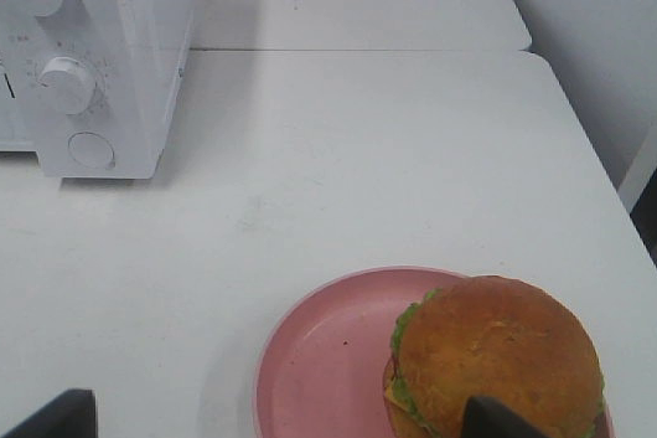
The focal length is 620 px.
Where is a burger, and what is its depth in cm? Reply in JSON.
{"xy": [497, 367], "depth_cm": 29.6}
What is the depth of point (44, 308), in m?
0.449
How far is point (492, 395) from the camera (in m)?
0.293
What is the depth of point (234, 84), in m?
0.645
